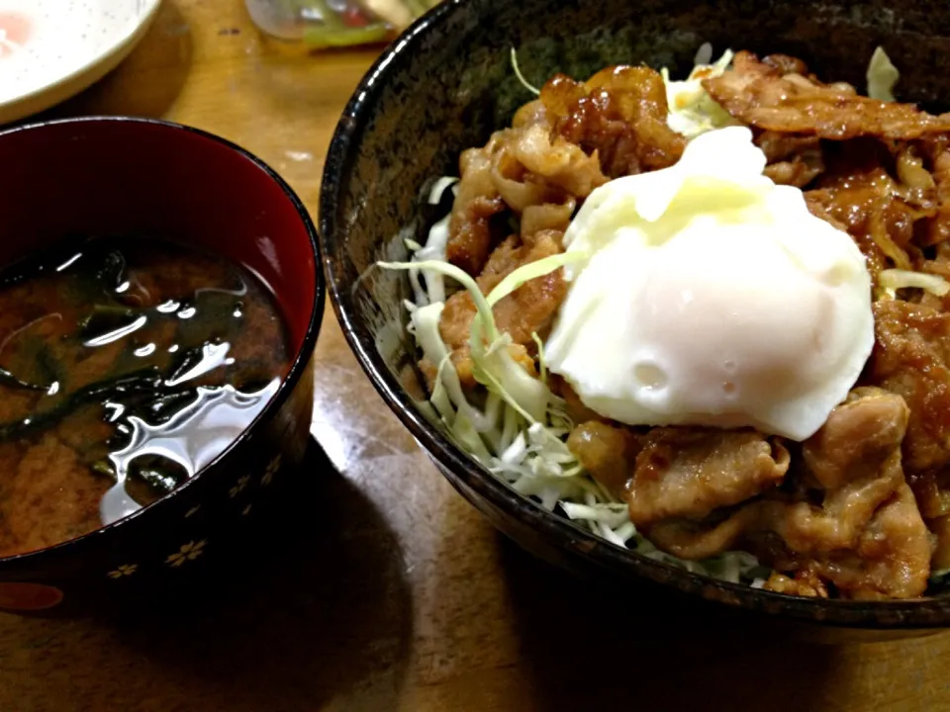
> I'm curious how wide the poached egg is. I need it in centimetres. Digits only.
7.0
